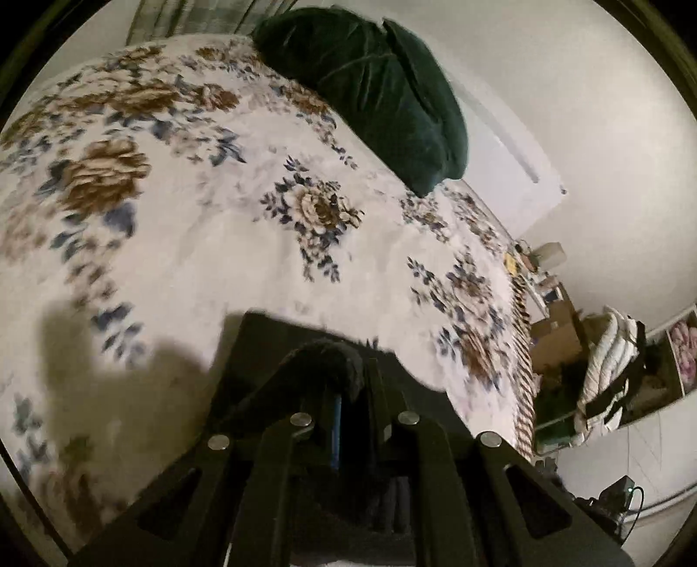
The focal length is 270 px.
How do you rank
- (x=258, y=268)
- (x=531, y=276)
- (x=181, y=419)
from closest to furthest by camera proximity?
(x=181, y=419), (x=258, y=268), (x=531, y=276)

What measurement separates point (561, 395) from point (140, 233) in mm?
2324

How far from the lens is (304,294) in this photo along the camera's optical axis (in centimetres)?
35.4

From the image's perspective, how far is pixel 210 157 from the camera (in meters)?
0.35

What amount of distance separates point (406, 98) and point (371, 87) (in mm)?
113

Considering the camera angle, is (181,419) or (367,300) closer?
(181,419)

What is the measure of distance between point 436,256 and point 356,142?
0.37 metres

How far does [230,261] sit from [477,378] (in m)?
0.49

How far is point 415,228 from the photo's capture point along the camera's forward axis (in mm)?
599

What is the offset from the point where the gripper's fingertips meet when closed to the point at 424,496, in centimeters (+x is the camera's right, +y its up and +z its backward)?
(1.6, -0.9, 8.5)

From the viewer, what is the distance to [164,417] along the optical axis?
19.9 cm

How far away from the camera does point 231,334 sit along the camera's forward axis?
0.28 metres

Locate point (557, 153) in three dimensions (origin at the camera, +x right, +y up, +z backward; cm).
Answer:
(120.8, 83.6, -107.5)

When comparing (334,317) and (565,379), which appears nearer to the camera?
(334,317)

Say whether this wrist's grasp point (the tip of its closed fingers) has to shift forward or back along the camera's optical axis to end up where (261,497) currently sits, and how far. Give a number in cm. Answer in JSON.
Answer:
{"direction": "back", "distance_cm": 8.6}

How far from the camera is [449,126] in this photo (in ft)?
2.44

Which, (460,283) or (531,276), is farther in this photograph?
(531,276)

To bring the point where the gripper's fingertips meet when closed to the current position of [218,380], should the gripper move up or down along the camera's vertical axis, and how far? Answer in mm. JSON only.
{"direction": "down", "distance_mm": 55}

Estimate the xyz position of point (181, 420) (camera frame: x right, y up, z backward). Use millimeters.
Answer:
(-172, -125, -208)

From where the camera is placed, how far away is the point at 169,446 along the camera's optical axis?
0.616 feet

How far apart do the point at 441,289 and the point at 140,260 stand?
1.756ft

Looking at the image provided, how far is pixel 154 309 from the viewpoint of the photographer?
23.6 centimetres

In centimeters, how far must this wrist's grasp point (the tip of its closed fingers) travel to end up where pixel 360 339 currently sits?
24.4

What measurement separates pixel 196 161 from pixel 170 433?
14.88 inches

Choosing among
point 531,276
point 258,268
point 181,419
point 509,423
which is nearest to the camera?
point 181,419

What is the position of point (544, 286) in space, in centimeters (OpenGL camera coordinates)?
(129.0, 5.9, -148.3)

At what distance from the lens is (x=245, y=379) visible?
0.692 ft
